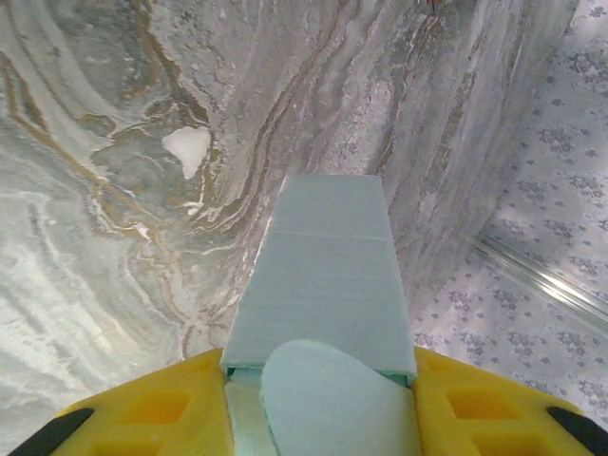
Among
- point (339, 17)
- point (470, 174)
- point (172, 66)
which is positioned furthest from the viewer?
point (470, 174)

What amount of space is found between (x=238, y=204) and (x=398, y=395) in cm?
12.6

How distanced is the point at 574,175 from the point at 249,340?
0.62 metres

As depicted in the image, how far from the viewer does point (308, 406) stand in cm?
6.8

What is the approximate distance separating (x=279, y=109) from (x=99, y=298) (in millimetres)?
108

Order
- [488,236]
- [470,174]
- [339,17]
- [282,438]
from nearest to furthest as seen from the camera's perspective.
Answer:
1. [282,438]
2. [339,17]
3. [470,174]
4. [488,236]

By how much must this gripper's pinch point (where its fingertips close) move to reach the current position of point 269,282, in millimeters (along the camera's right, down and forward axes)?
(-11, -22, 0)

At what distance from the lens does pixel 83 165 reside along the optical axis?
11.6 cm

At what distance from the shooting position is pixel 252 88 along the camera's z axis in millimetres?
147

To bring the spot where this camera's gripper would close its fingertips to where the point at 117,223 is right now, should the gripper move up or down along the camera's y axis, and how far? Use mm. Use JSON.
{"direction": "up", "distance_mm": 37}

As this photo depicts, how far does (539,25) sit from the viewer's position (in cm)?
33.0

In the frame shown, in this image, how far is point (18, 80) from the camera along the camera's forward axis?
94 millimetres

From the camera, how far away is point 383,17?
0.18m

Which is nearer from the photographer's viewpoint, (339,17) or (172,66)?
(172,66)

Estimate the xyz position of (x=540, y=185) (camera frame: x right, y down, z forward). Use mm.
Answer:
(374, -69, 597)

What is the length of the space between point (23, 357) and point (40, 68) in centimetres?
10.6

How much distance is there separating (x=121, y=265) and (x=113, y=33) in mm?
85

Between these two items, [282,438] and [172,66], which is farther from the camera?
[172,66]

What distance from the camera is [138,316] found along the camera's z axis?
0.17 meters

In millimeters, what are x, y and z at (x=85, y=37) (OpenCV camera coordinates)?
(-60, -51, 99)

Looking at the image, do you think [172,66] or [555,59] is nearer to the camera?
[172,66]

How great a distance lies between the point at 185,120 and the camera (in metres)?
0.13

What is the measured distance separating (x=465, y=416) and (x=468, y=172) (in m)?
0.40

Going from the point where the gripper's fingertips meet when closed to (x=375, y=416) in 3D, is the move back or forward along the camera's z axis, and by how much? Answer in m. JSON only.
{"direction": "back", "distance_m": 0.025}

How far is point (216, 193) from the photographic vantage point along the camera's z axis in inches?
6.43

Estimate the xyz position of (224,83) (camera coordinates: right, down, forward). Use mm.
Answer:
(-31, -53, 136)

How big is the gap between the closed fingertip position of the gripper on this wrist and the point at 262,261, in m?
0.03
